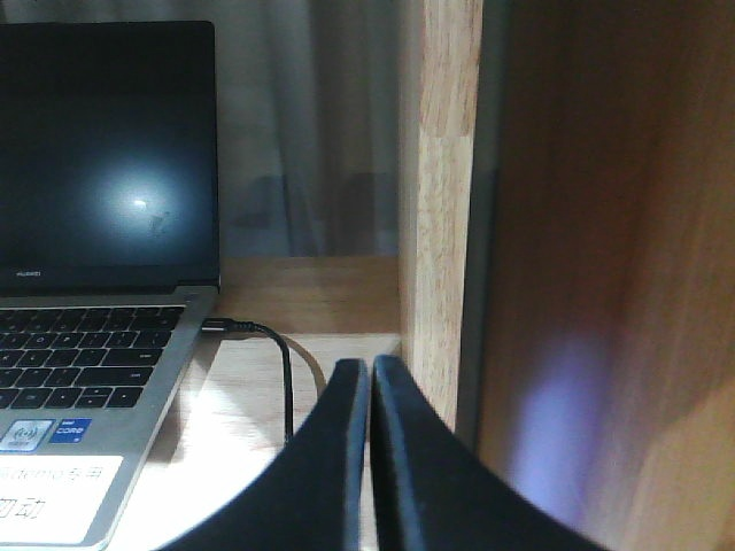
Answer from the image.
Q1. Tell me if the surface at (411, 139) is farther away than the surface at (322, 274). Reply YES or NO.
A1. NO

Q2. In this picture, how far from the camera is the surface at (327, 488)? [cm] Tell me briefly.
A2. That's 6.7cm.

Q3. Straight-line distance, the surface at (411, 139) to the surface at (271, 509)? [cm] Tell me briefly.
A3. 20.8cm or so.

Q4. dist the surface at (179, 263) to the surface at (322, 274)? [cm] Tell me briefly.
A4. My estimate is 12.5cm.

